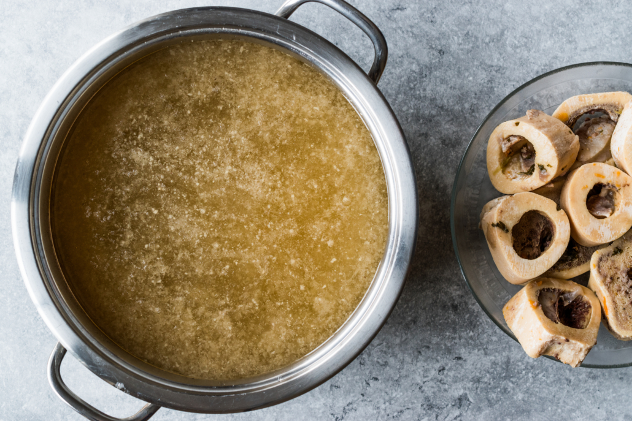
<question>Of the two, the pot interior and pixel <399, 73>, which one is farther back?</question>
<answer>Pixel <399, 73>.</answer>
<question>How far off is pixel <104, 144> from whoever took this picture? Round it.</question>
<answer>14 inches.</answer>
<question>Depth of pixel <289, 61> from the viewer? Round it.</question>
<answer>13 inches.</answer>
